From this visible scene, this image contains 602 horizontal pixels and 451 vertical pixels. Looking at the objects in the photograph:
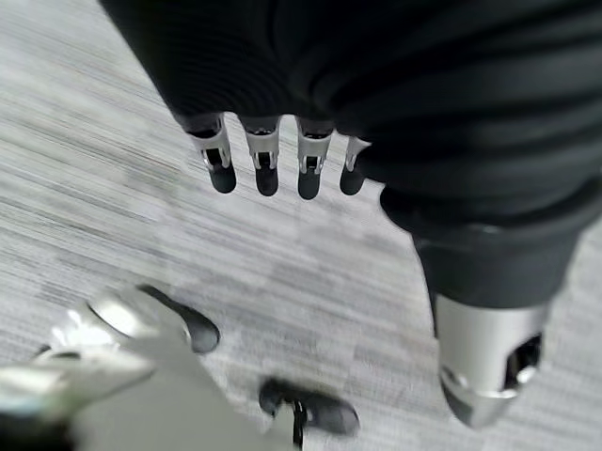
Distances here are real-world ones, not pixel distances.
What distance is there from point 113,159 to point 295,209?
0.370 metres

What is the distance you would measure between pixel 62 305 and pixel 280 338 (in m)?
0.418

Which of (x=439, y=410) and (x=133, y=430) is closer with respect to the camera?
(x=133, y=430)

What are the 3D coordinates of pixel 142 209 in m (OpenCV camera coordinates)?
(-0.324, -0.066, 0.578)

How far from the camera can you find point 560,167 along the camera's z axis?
47 mm

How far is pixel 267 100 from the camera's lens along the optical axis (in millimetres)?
88

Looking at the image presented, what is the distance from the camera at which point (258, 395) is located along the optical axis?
23.52 inches

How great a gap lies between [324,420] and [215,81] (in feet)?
2.051

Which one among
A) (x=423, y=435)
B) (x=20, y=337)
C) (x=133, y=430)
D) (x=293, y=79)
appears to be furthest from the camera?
(x=423, y=435)

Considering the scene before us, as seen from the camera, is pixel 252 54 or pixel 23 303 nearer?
pixel 252 54

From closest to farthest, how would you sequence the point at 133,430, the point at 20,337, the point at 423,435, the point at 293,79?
the point at 293,79 → the point at 133,430 → the point at 20,337 → the point at 423,435

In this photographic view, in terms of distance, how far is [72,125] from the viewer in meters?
0.569

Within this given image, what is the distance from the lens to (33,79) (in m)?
0.561

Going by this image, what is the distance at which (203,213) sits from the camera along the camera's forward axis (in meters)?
0.593

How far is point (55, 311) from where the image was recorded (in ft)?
1.809

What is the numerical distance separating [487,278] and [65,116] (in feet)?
2.494

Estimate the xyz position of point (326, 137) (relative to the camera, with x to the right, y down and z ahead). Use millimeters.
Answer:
(10, -56, 157)

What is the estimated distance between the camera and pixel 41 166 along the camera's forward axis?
55.8cm

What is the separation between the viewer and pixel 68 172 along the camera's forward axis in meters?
0.564

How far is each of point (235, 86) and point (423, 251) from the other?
0.230 feet

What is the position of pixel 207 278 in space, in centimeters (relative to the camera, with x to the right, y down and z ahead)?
(-20.2, 7.3, 59.1)

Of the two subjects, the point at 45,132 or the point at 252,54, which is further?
the point at 45,132

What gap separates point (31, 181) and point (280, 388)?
63.0 cm
